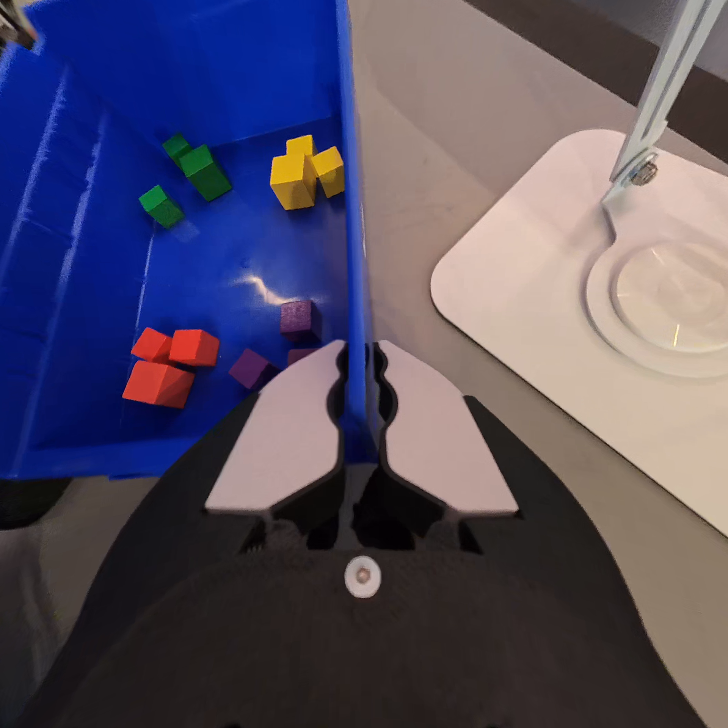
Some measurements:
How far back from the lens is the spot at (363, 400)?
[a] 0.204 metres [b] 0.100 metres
b
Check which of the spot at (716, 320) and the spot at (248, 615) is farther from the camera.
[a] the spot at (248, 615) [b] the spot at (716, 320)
b
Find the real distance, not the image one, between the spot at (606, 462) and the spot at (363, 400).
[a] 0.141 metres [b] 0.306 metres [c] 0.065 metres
a
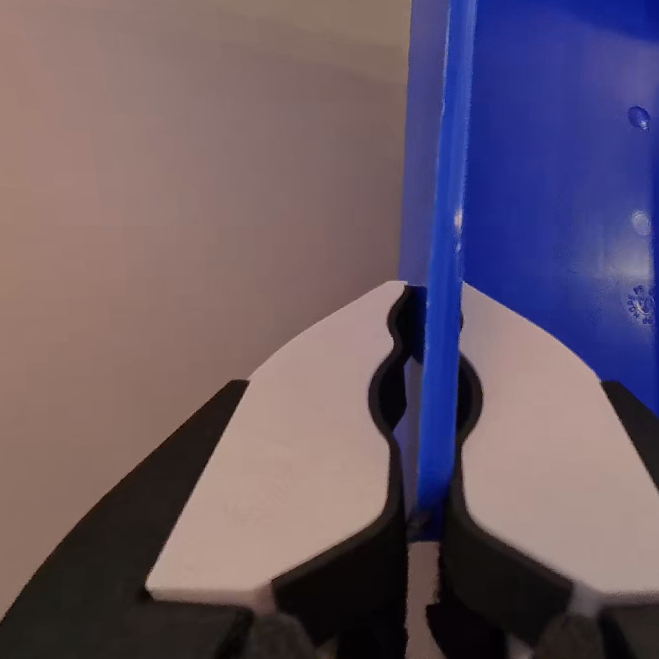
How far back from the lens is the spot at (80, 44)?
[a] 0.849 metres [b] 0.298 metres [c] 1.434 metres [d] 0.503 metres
b
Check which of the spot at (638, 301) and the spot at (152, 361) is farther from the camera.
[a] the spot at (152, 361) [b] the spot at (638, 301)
a
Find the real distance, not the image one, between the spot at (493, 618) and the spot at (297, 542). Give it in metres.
0.028 metres
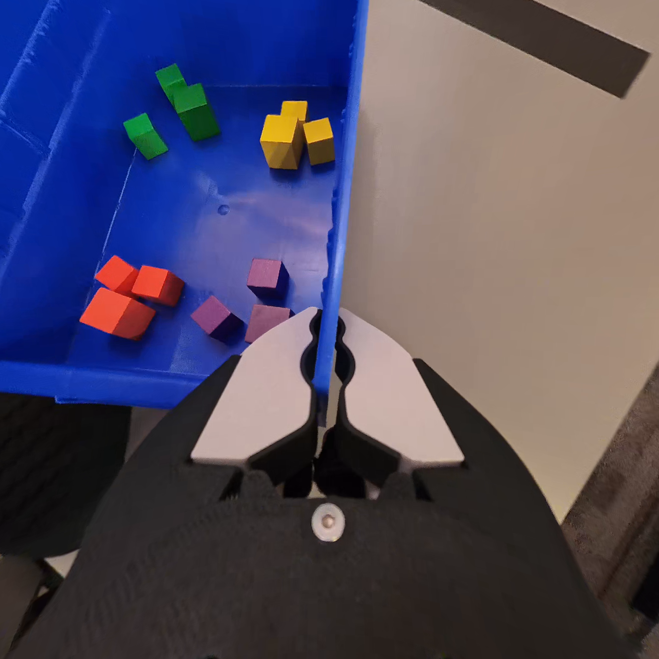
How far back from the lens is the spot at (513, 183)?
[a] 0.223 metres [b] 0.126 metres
a
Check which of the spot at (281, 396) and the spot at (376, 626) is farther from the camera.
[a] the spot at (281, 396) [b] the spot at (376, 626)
a
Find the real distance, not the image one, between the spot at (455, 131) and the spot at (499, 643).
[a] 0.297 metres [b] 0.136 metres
a
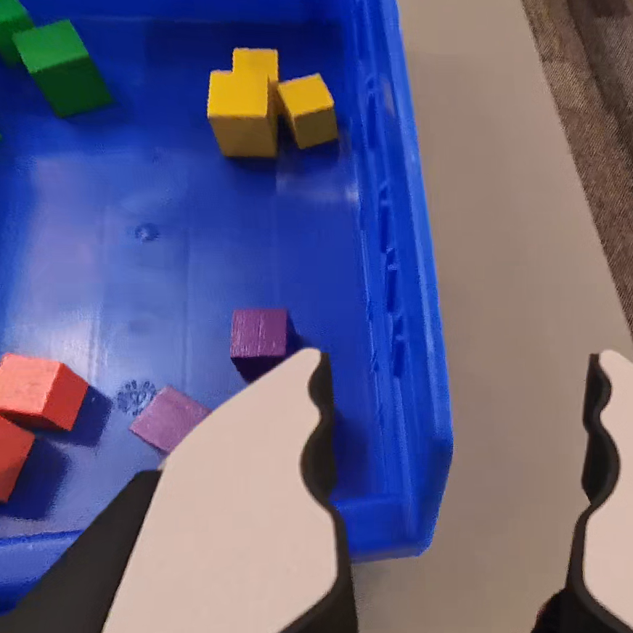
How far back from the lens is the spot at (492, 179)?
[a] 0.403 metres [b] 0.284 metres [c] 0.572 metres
b
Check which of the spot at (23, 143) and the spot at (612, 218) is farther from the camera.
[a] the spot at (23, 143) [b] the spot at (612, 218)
b
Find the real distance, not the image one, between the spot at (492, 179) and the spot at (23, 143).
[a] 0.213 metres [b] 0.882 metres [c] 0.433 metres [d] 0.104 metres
a
